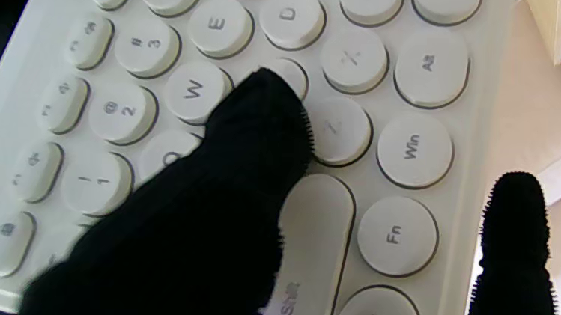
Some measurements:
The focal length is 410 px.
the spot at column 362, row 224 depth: 9.1 centimetres
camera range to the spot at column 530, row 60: 41.7 centimetres
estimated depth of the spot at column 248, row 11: 12.5 centimetres
